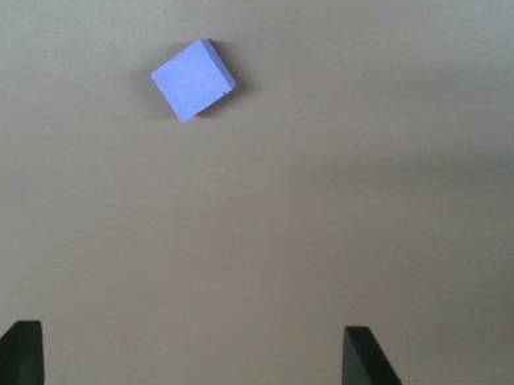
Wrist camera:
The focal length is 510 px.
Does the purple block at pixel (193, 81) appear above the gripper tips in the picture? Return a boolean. true
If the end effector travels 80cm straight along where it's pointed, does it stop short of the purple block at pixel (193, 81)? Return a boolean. false
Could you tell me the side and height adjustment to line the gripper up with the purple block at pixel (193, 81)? left by 2.2cm / up by 11.0cm
